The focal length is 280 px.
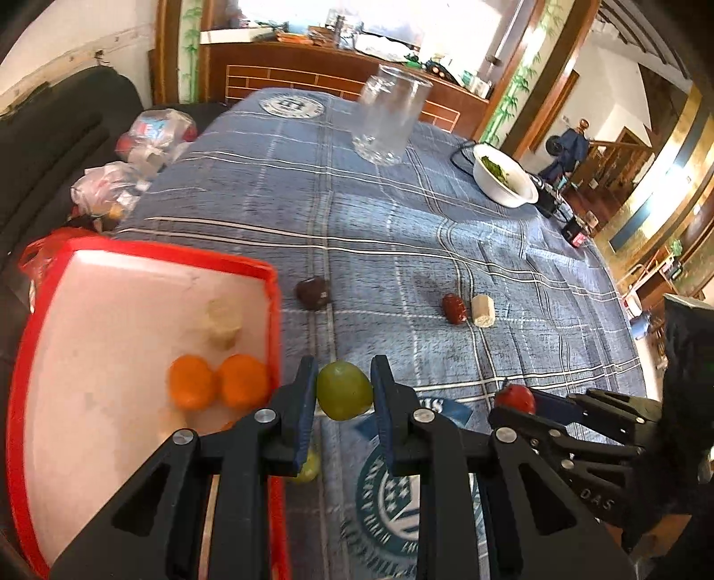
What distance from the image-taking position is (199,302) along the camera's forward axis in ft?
0.647

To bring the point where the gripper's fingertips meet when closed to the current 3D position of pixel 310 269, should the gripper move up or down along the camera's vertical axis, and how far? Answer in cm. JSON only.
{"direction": "up", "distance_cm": 5.6}

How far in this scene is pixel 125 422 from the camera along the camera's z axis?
4.96 inches

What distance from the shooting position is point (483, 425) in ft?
0.658

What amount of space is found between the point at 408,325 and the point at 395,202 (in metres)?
0.142

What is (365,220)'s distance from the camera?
0.969 ft

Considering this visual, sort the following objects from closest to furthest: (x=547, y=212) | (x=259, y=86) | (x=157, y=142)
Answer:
1. (x=547, y=212)
2. (x=157, y=142)
3. (x=259, y=86)

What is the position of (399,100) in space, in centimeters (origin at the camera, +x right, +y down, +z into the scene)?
(7.6, -26.1, 30.2)

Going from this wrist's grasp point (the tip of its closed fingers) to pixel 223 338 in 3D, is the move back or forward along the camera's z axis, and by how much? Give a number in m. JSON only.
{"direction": "forward", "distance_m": 0.038}

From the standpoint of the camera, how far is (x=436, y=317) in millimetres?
254

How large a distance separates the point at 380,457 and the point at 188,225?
0.838 ft

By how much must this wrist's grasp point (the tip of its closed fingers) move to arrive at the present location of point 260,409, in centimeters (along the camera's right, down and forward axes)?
(-2.7, 0.3, -5.0)

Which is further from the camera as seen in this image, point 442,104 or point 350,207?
point 442,104

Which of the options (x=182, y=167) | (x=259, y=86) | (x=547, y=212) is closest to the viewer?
(x=182, y=167)

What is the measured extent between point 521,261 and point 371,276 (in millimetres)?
260

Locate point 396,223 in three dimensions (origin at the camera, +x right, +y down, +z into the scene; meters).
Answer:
(0.061, -0.080, 0.305)

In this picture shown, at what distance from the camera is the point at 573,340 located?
0.283m

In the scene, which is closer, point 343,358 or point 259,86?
point 343,358

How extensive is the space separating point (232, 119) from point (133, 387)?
0.426m

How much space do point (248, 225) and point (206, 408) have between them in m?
0.166

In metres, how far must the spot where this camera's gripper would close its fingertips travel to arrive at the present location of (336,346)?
0.083

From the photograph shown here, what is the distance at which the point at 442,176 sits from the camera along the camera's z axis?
42.0 centimetres

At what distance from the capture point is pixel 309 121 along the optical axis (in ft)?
1.355

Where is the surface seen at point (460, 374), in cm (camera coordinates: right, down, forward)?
(10.5, 7.4, 22.5)

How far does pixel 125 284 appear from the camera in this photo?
0.578ft

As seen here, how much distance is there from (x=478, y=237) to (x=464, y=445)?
1.091 ft

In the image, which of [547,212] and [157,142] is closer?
[547,212]
